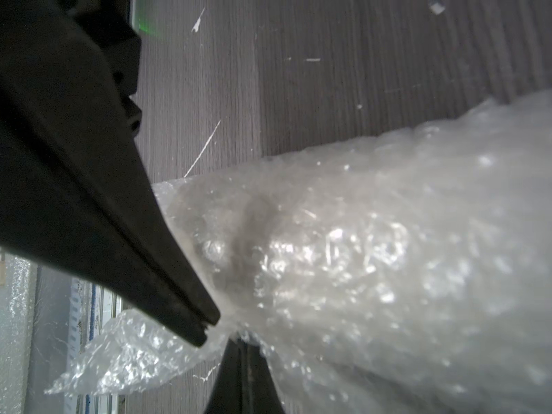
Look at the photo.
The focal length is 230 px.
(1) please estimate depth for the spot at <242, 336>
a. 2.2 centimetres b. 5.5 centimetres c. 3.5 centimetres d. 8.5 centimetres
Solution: d.
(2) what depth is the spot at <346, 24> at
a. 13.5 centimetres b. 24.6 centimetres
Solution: a.
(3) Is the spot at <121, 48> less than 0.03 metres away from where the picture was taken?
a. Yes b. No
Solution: b.
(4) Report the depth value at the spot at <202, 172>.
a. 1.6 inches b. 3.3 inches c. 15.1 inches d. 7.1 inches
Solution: d.
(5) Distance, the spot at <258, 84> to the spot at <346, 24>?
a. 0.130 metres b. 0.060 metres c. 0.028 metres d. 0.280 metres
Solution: b.
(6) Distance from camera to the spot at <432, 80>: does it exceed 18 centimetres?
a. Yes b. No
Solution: b.
